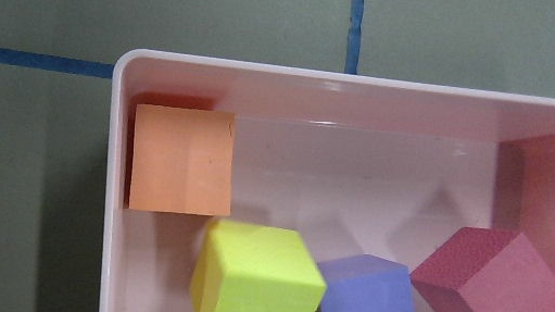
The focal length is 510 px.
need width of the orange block 6 cm
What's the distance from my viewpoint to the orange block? 30 cm
